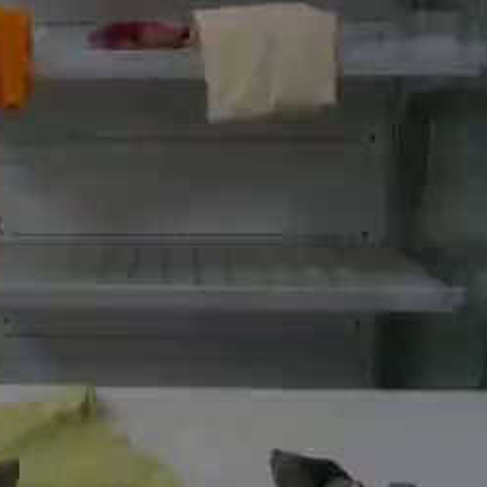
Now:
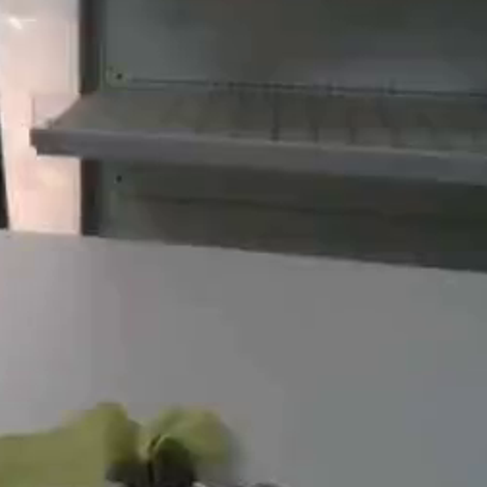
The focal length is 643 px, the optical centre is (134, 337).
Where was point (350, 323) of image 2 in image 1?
[136, 435]
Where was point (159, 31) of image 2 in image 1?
[32, 195]
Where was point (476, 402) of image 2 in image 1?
[209, 483]
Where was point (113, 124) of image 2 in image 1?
out of view
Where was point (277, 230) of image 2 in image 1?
[151, 357]
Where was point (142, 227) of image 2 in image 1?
[30, 362]
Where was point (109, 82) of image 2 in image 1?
out of view
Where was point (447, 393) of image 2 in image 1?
[192, 478]
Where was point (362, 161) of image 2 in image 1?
[202, 297]
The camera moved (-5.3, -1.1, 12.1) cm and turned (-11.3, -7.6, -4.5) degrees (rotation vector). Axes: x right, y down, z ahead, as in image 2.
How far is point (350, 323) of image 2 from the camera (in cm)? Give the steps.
In image 1: (136, 435)
Lens distortion: small
With the camera's turn undone = (136, 435) rotated by (11.3, 7.6, 4.5) degrees = (219, 311)
Shift in x = 219 - 350 = -131 px
Pixels from centre = 219 - 134 = 85 px
Depth = (focal length * move right - pixels from centre * move ahead) / shift = (643 * (-5.3) - 85 * 12.1) / (-131) = (-3407.9 - 1028.5) / (-131) = -4436.4 / (-131) = 33.9 cm
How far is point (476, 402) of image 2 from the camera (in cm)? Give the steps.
In image 1: (209, 483)
Lens distortion: small
With the camera's turn undone = (209, 483) rotated by (11.3, 7.6, 4.5) degrees = (288, 364)
Shift in x = 288 - 476 = -188 px
Pixels from centre = 288 - 134 = 154 px
Depth = (focal length * move right - pixels from centre * move ahead) / shift = (643 * (-5.3) - 154 * 12.1) / (-188) = (-3407.9 - 1863.4) / (-188) = -5271.3 / (-188) = 28.0 cm
